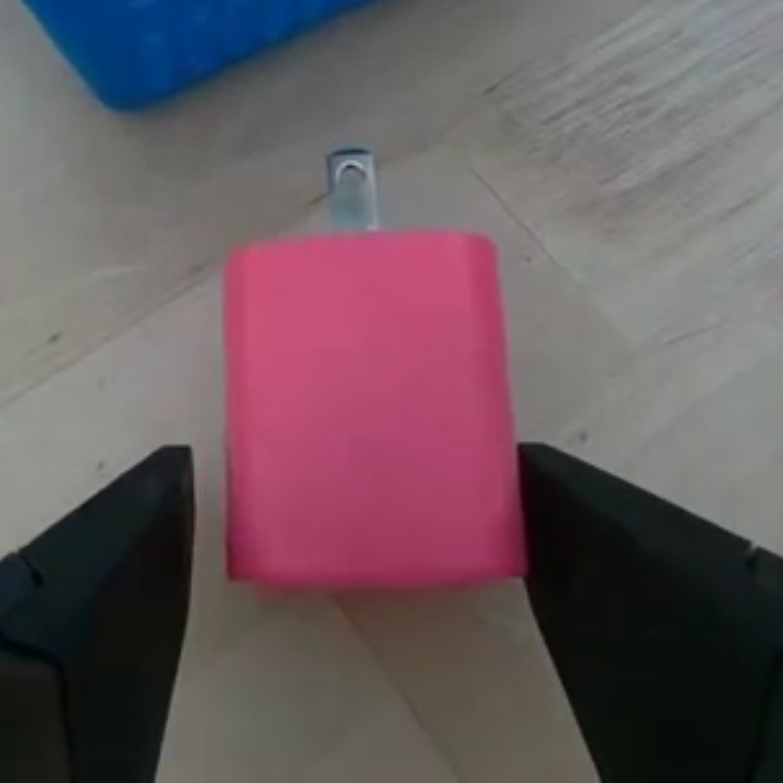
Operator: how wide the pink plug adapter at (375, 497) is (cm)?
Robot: 2.9 cm
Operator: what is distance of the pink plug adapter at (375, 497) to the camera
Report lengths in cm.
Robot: 8.4 cm
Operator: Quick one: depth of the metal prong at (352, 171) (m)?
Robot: 0.132 m
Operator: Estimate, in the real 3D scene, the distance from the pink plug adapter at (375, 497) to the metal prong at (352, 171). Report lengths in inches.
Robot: 2.5 in
